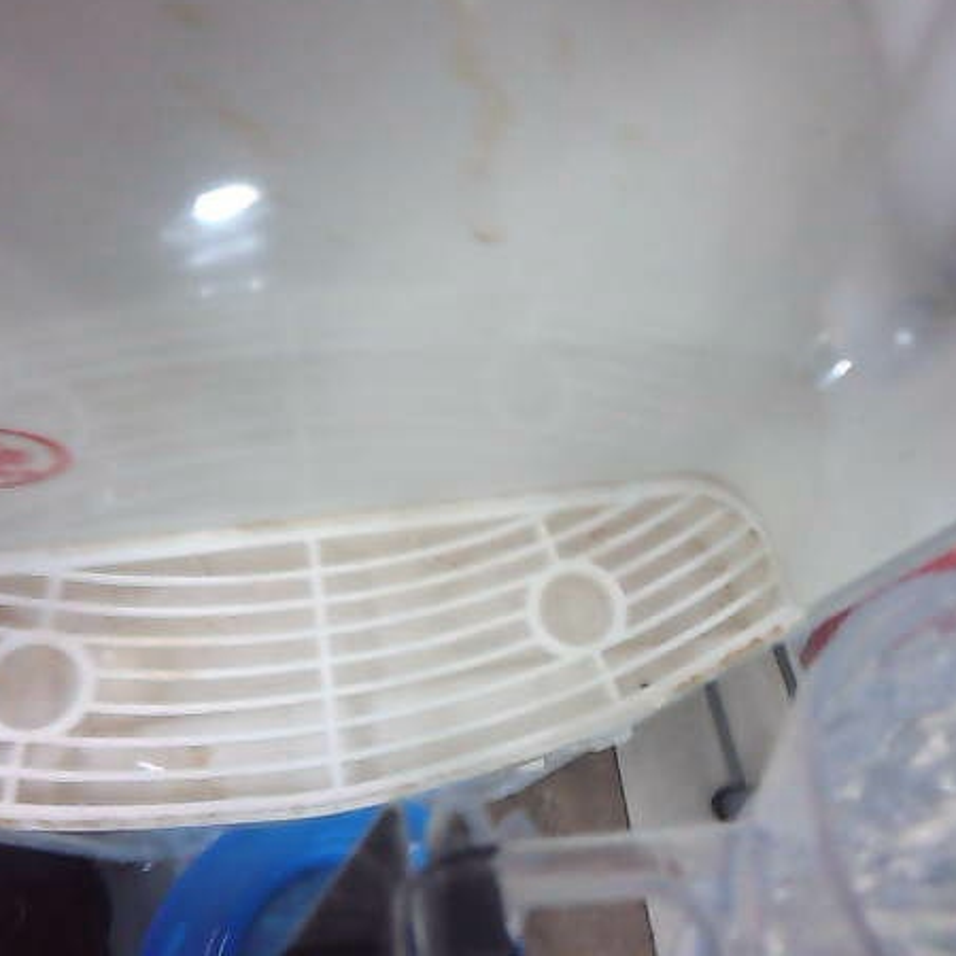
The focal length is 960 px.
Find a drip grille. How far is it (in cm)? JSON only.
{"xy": [300, 649], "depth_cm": 22.2}
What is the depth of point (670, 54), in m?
0.11
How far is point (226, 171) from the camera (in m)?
0.12
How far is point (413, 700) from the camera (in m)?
0.22
